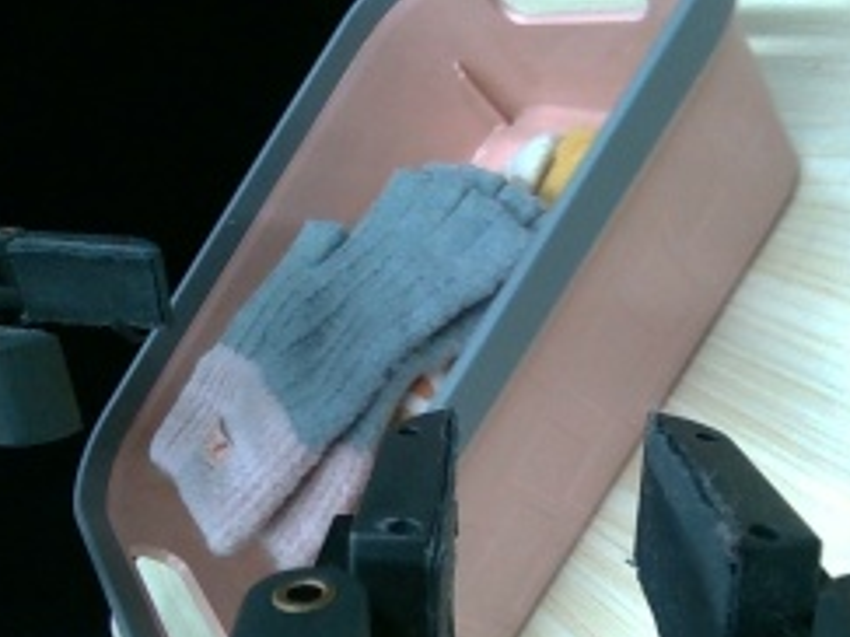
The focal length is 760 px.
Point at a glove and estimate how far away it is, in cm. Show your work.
Position in the image: (348, 327)
Edge pixels: (202, 534), (463, 166)
Size in the image = √((463 - 202)² + (534 - 166)²) = 451 px
Actual size ≈ 16.0 cm
Distance = focal length × actual size / size in the image = 760 × 16.0 / 451 = 27.0 cm
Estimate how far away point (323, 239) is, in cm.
29.7
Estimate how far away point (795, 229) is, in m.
0.25
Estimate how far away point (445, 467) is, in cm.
8.9
